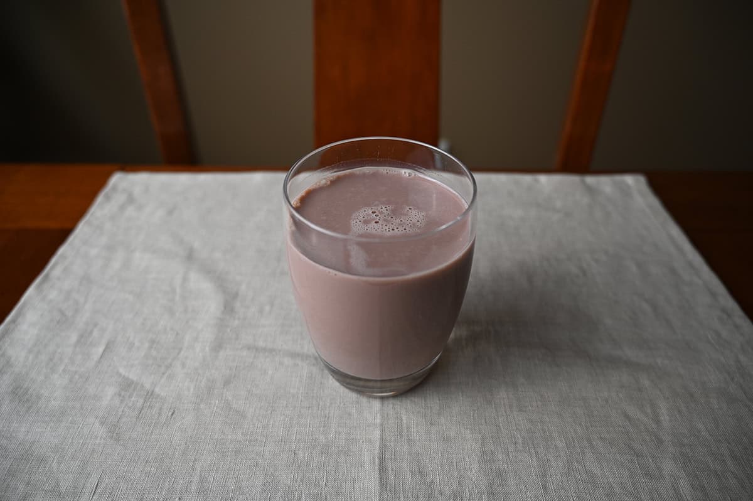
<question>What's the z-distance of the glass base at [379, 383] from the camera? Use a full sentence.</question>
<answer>Measured from the camera, the glass base at [379, 383] is 38.6 cm away.</answer>
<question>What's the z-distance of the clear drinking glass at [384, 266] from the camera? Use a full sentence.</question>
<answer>Measured from the camera, the clear drinking glass at [384, 266] is 34.2 cm away.</answer>
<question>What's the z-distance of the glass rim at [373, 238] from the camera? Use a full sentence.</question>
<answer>Measured from the camera, the glass rim at [373, 238] is 33.0 cm away.</answer>
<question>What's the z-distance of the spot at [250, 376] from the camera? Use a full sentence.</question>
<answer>Measured from the camera, the spot at [250, 376] is 39.8 cm away.</answer>
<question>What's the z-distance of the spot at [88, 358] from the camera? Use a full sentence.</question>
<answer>Measured from the camera, the spot at [88, 358] is 40.5 cm away.</answer>
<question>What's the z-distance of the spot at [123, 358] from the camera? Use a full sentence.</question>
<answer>Measured from the camera, the spot at [123, 358] is 40.6 cm away.</answer>
